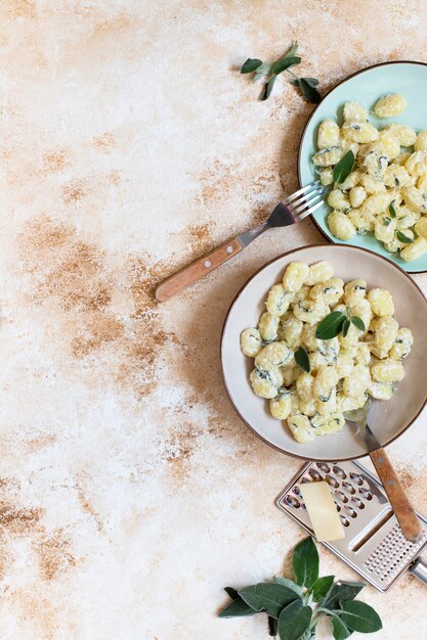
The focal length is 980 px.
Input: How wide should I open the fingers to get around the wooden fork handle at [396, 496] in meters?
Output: 0.017 m
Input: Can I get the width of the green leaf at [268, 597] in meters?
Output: 0.031 m
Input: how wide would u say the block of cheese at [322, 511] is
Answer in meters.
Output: 0.028 m
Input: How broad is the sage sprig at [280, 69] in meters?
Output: 0.066 m
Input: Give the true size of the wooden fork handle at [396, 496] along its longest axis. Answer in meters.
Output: 0.096 m
